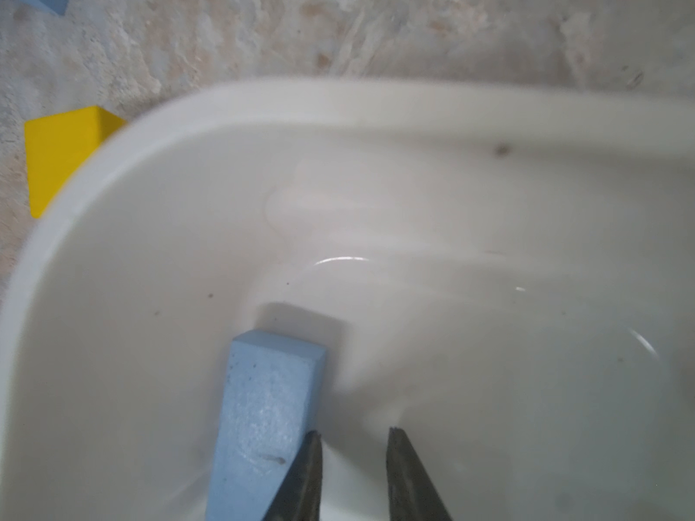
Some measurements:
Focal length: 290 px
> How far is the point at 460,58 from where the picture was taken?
10 centimeters
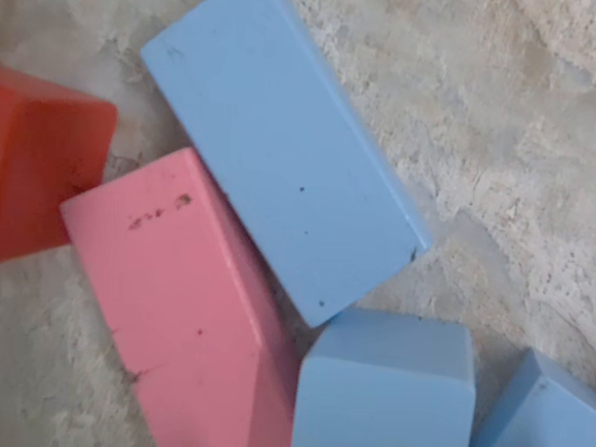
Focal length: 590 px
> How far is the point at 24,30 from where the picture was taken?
14 centimeters
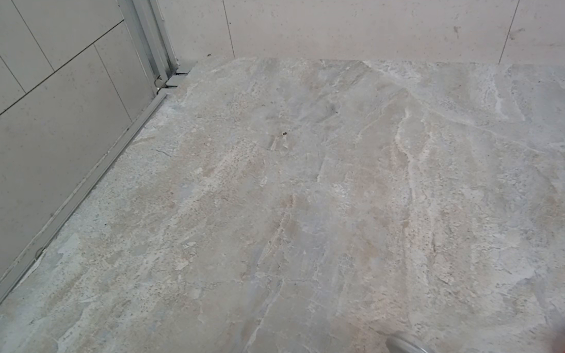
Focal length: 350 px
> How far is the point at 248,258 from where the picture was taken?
21 centimeters
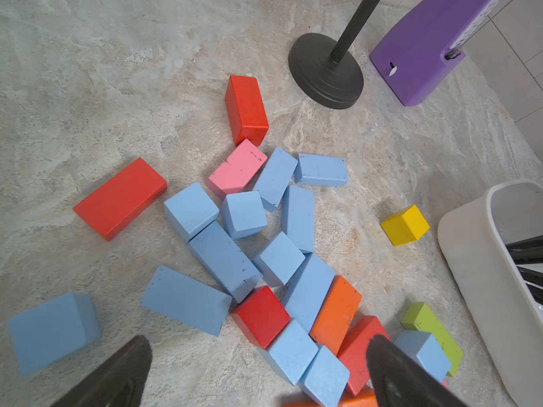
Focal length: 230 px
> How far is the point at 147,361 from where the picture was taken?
9 centimeters
